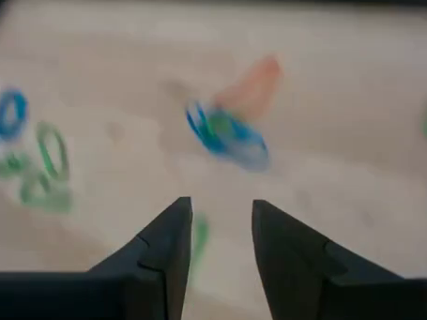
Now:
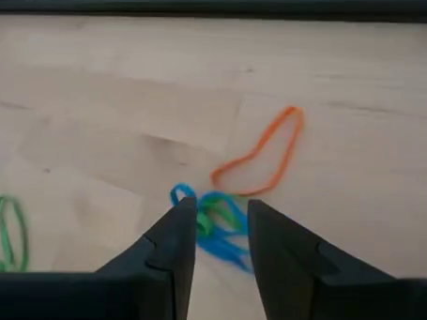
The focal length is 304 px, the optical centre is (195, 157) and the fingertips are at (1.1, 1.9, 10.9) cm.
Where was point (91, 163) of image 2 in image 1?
[118, 99]
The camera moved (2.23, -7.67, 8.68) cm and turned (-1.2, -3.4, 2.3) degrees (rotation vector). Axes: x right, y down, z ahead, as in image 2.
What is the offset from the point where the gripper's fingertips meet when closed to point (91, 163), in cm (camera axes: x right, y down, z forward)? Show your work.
Same point in image 1: (118, 99)
Lens distortion: small
Without the rotation = (118, 99) rotated by (1.2, 3.4, -2.3) degrees = (134, 96)
Parallax in y = 96 − 163 = -67 px
Pixels from centre = 96 − 157 = -61 px
Depth = (focal length × move down − pixels from centre × move ahead) / parallax = (304 × (-7.67) − (-61) × 8.68) / (-67) = (-2331.68 − (-529.48)) / (-67) = -1802.2 / (-67) = 26.9 cm
Right of the camera = (x − centre x) × depth / focal length = (91 − 195) × 26.9 / 304 = -9.2 cm
Down from the camera = (y − centre y) × depth / focal length = (163 − 157) × 26.9 / 304 = 0.5 cm
From the fingertips = (right, down, depth) − fingertips = (-9.2, 0.5, 26.9) − (1.1, 1.9, 10.9) = (-10.3, -1.4, 16.0) cm
Between the fingers? no
